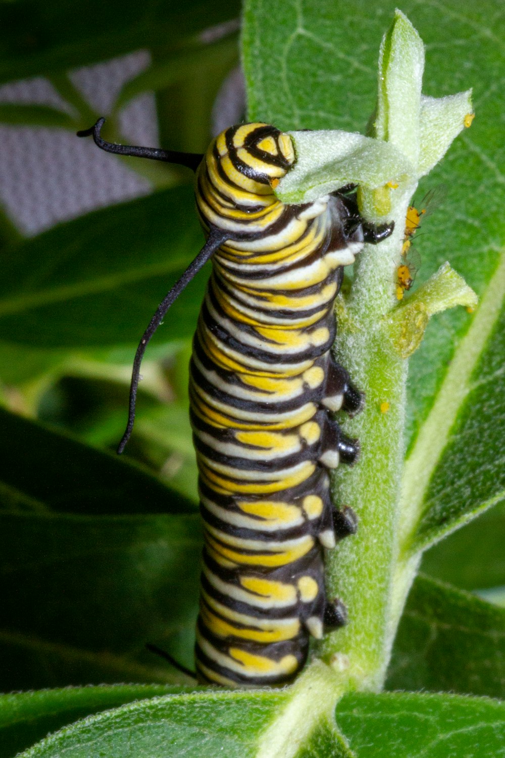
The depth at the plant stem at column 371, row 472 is 9.3cm.
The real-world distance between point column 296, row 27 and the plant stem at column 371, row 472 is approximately 4.6cm.
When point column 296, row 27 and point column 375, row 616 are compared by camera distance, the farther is point column 296, row 27.
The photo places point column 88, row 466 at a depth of 13.4cm.
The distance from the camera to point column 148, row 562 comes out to 11.8cm.
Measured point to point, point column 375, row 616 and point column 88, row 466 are 4.7cm apart.
